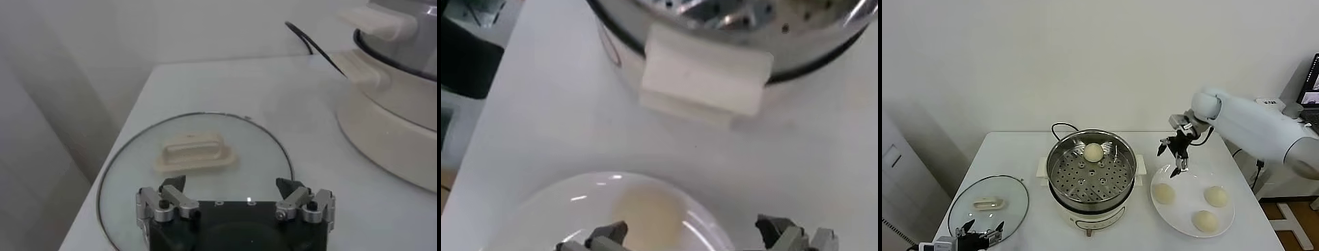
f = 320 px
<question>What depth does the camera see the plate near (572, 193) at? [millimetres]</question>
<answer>~361mm</answer>
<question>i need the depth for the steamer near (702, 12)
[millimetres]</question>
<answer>~277mm</answer>
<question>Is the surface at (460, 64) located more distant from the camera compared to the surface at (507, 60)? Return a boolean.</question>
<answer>true</answer>
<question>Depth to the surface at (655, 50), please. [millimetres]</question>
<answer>~214mm</answer>
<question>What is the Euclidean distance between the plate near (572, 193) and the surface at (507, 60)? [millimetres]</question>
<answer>~192mm</answer>
